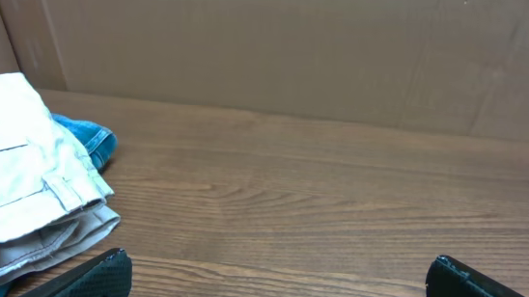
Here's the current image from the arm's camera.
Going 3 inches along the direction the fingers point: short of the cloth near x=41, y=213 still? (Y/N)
Y.
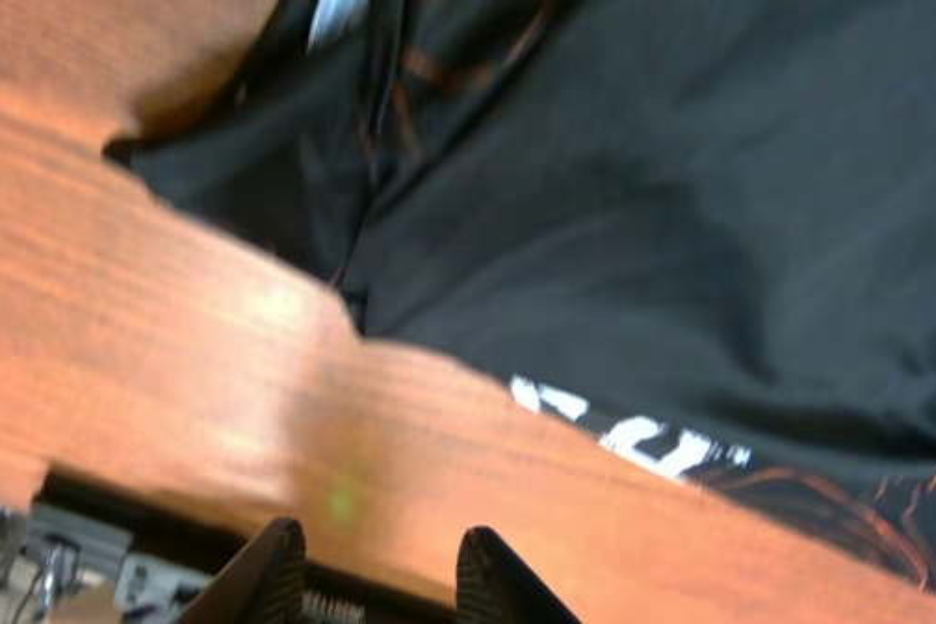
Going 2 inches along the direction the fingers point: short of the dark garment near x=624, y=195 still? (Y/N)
Y.
